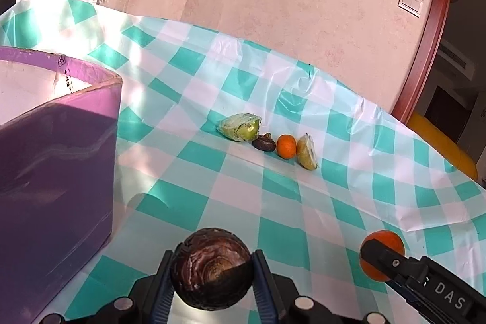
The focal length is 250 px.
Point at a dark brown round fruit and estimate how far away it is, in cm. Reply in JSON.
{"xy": [211, 269], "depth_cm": 10.1}
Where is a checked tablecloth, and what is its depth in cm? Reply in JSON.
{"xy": [296, 190], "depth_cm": 32.8}
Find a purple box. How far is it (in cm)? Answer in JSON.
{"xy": [17, 190], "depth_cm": 6.6}
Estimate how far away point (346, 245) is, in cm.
26.2
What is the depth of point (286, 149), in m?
0.39
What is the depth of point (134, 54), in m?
0.36
